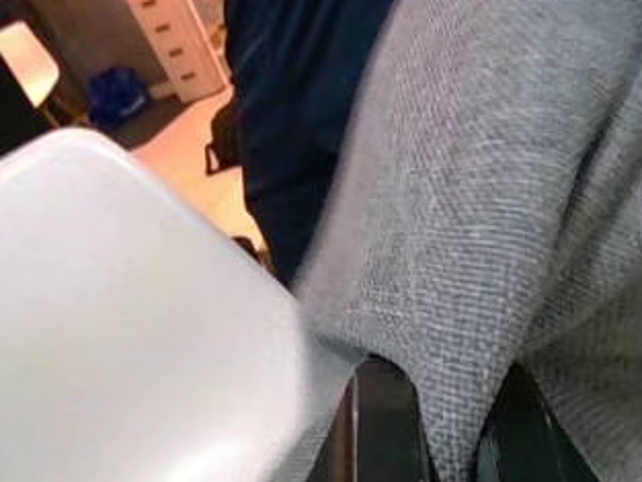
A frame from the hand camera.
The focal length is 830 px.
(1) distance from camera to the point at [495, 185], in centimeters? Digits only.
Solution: 8.9
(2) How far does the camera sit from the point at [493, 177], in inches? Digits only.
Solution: 3.5
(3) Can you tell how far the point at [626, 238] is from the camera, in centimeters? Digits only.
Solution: 9.7
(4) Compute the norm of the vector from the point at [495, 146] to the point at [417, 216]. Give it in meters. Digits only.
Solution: 0.012
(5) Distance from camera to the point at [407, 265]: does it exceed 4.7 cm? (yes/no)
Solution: Yes.
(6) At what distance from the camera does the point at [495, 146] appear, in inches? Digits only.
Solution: 3.6
